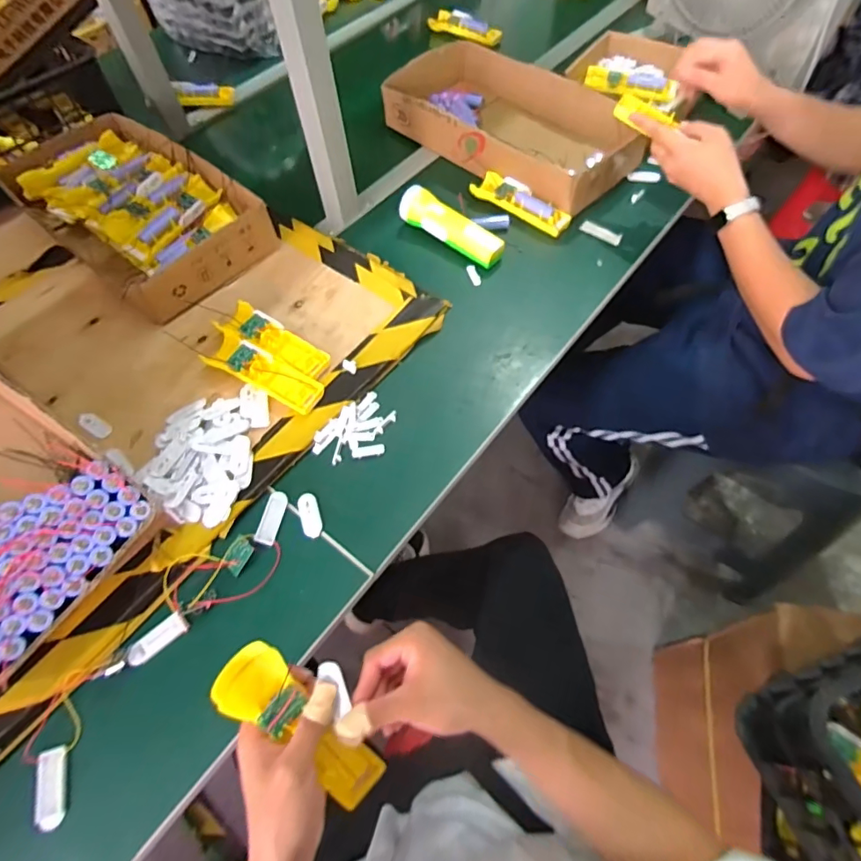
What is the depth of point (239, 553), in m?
0.52
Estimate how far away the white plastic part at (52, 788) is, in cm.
43.3
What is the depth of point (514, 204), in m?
0.76
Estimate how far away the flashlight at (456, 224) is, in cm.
73.2
